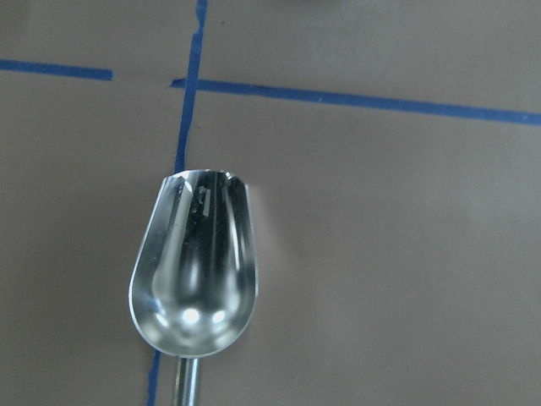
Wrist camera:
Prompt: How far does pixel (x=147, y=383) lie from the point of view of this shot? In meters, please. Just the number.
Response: 0.339

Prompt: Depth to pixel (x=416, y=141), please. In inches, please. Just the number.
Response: 13.0

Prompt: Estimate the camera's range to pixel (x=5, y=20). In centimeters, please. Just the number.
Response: 35.9

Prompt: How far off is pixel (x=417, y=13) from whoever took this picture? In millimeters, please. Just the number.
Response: 334

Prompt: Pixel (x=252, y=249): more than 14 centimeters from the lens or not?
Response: Yes.

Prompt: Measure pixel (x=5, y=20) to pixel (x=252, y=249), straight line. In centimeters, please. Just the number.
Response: 31.1

